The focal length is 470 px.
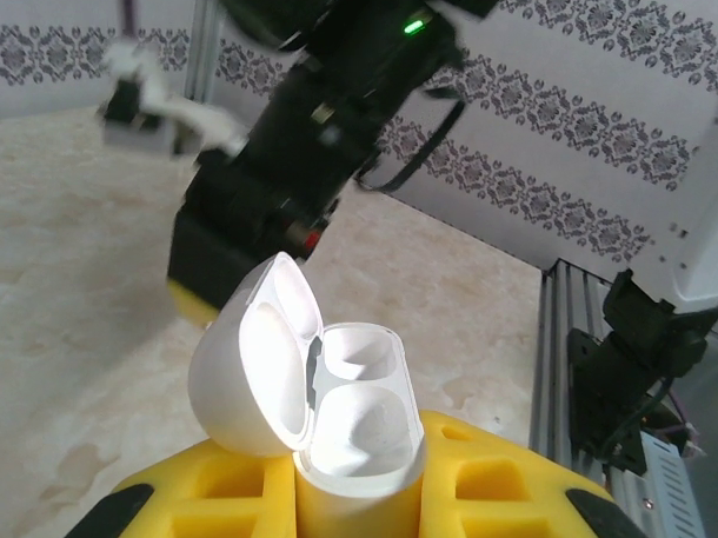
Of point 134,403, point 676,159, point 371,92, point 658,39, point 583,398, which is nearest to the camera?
point 371,92

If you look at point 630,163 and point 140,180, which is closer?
point 140,180

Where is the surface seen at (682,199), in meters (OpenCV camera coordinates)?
(0.263, -0.057, 0.376)

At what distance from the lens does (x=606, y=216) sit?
2.365 feet

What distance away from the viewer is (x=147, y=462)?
0.959 ft

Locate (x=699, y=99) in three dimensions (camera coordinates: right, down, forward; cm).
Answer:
(45.7, -22.7, 61.8)

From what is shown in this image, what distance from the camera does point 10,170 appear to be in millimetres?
488

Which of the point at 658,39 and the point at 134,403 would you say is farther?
the point at 658,39

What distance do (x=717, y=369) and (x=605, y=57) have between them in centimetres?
46.3

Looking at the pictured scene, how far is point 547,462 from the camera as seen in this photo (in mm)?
68

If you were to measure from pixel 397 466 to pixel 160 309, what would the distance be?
14.83 inches

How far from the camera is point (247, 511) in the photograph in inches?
2.24

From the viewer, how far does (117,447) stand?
0.29 metres

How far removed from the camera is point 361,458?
0.231ft

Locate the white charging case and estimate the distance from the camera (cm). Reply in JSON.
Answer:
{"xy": [365, 424], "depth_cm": 7.6}

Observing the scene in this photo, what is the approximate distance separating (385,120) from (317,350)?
15.6 centimetres

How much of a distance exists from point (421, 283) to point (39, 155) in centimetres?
47.6

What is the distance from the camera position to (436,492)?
0.199 feet
